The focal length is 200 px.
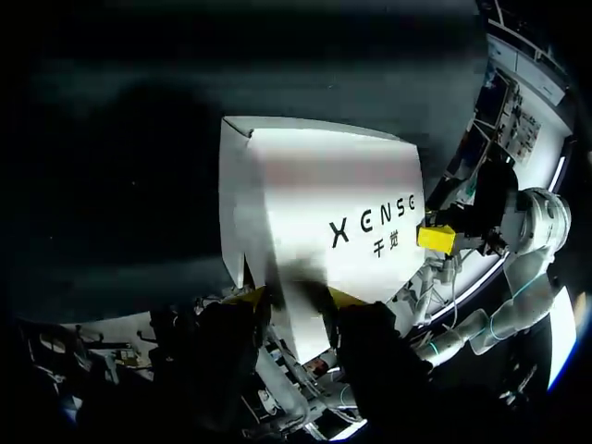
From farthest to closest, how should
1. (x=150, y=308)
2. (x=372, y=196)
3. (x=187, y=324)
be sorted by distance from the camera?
(x=187, y=324) → (x=150, y=308) → (x=372, y=196)

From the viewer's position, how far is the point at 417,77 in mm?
159

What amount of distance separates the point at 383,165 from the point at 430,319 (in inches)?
61.49

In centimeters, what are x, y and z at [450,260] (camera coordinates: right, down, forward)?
(111.4, 31.5, 107.4)

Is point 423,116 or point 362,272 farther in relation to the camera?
point 423,116

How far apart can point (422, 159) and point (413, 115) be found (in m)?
0.14

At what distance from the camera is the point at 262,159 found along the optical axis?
0.07 meters

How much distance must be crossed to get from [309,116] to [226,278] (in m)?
0.20

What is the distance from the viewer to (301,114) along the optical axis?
132 millimetres

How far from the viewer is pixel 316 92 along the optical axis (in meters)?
0.12

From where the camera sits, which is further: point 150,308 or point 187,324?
point 187,324

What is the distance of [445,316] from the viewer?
3.47 meters

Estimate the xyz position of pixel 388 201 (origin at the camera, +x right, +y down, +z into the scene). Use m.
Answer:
(0.071, -0.012, 0.141)

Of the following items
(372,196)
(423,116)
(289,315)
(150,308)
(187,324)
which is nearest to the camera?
(289,315)

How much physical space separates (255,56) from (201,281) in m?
0.22

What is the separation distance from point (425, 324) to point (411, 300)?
336 millimetres

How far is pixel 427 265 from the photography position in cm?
122.2

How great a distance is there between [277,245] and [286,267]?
1.3 centimetres

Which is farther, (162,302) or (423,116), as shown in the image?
(423,116)

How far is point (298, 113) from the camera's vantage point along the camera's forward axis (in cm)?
13.1

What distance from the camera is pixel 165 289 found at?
0.17 m

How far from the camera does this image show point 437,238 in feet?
0.50

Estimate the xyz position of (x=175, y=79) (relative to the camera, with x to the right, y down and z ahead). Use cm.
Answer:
(-6.7, -7.5, 7.0)
